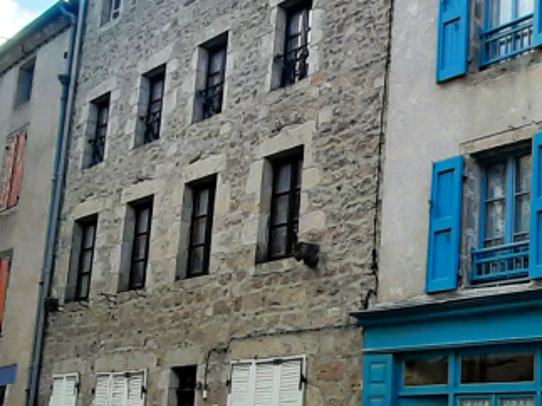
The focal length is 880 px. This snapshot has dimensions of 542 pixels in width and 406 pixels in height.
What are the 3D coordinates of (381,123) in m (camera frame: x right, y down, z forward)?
(1.37, -0.96, 10.77)

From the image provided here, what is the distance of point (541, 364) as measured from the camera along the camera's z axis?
7994 millimetres

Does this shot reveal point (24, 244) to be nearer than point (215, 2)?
No

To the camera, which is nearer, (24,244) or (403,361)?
(403,361)

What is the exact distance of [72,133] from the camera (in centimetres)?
1751

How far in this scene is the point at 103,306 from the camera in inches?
597

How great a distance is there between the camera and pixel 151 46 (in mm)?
15947

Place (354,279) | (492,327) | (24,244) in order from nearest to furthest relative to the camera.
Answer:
(492,327) → (354,279) → (24,244)

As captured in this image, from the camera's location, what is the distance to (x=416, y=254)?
31.8ft

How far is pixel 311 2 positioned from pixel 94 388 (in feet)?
22.9

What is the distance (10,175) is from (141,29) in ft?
16.0

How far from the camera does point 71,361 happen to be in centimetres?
1553

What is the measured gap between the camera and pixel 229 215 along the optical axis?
1289cm

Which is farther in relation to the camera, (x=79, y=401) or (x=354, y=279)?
(x=79, y=401)

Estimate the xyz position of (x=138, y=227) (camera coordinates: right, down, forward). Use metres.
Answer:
(-2.16, 0.44, 15.35)

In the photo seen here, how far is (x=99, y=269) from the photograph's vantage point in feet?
50.9

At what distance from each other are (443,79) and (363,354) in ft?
10.7

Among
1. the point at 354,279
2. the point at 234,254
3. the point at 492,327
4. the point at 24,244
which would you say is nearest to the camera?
the point at 492,327

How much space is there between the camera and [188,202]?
1398 centimetres

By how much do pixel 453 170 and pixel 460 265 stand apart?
1067 mm

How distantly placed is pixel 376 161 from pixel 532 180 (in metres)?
2.49

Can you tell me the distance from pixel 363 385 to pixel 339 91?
3.91 metres

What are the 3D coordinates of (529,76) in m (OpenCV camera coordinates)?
(2.67, -1.31, 8.95)
